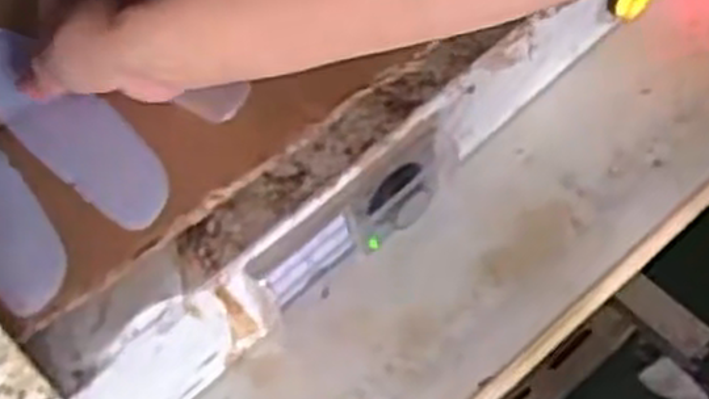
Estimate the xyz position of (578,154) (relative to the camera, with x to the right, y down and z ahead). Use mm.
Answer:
(126, -26, 579)

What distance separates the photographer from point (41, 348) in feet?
1.441

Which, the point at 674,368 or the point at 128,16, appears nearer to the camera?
the point at 128,16

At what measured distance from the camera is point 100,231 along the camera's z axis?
1.521 feet

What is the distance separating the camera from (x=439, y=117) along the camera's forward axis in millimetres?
516

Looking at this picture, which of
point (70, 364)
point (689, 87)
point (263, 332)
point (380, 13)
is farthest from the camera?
point (689, 87)

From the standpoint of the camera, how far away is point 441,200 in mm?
565

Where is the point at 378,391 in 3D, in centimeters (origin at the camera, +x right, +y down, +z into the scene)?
(1.2, 9.5, 51.5)

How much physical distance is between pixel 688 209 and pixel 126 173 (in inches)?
11.80

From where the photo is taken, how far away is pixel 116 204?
0.471 meters

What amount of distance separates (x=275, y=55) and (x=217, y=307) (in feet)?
0.477

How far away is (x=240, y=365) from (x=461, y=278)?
124mm

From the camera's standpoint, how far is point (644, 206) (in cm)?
55.2

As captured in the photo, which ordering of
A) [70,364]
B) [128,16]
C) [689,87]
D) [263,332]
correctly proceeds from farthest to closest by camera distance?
[689,87]
[263,332]
[70,364]
[128,16]

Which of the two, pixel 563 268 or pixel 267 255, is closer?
pixel 267 255

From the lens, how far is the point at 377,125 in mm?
499

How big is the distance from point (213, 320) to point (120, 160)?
0.088 m

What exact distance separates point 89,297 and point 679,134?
13.32 inches

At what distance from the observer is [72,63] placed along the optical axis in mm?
418

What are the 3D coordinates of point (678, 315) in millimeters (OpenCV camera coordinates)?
(381, 136, 1227)

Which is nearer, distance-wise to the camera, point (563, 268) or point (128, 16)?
point (128, 16)

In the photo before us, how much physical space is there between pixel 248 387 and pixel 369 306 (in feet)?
0.246

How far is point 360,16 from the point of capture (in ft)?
1.163
